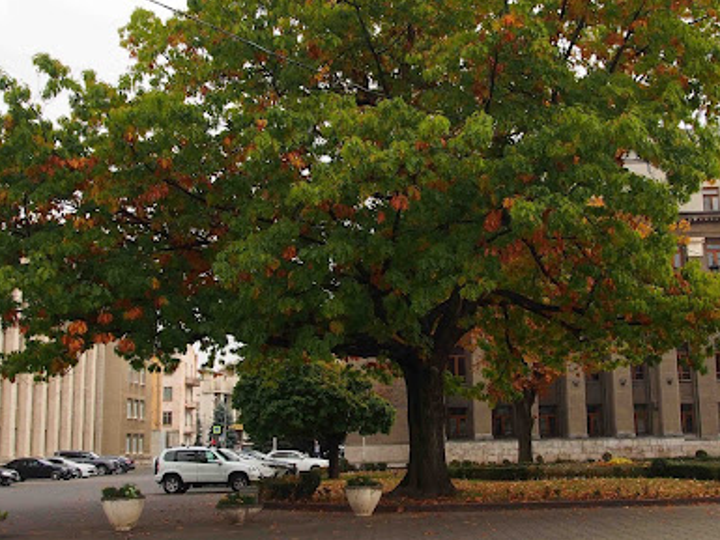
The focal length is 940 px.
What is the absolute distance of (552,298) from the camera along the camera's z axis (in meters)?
20.0

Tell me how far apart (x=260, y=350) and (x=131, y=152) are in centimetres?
448

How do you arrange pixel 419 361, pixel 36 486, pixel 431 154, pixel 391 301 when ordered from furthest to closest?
pixel 36 486 → pixel 419 361 → pixel 391 301 → pixel 431 154

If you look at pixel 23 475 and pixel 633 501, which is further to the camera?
pixel 23 475

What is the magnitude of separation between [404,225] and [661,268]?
4703mm

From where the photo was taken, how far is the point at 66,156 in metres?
17.8

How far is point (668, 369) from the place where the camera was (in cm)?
5967

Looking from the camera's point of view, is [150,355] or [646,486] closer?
[150,355]

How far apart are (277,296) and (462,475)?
20501mm

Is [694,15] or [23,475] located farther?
[23,475]

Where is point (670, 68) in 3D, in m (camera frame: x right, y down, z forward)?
(5.76, -3.75, 17.35)

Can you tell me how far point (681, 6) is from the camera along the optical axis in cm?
1616

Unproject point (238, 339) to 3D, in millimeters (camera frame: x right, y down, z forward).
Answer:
(-2364, 1349, 18517)

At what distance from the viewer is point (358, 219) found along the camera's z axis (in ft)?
55.9

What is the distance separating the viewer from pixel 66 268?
17178 millimetres

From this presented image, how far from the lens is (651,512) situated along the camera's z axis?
740 inches

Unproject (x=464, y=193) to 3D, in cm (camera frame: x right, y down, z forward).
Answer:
(179, -131, 1604)

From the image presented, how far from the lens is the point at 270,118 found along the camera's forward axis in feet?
52.2

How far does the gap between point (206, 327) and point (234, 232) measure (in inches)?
78.3

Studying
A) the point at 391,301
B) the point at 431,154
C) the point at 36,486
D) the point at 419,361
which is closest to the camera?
the point at 431,154

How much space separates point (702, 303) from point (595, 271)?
8.19ft

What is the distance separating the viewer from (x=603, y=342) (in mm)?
24219

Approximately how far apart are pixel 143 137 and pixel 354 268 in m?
4.50
